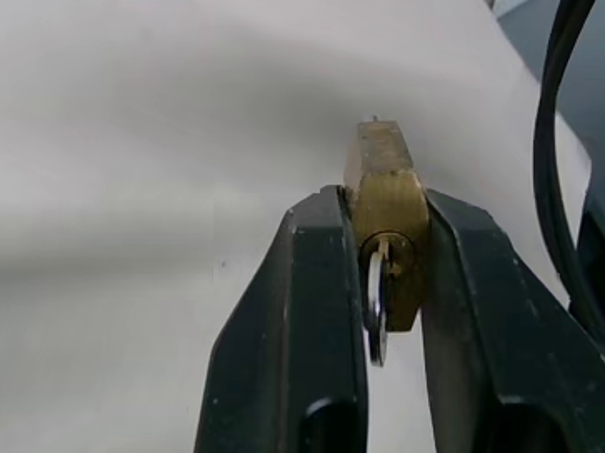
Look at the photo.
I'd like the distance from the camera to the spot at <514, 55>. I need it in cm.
61.1
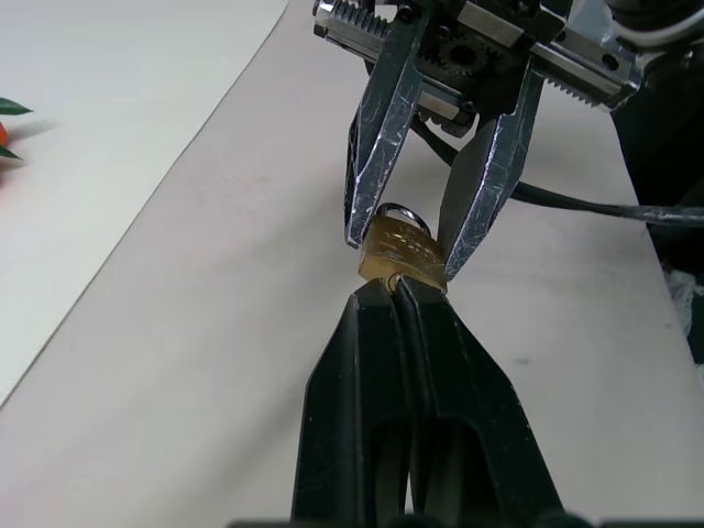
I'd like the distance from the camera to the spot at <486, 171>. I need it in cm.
11.0
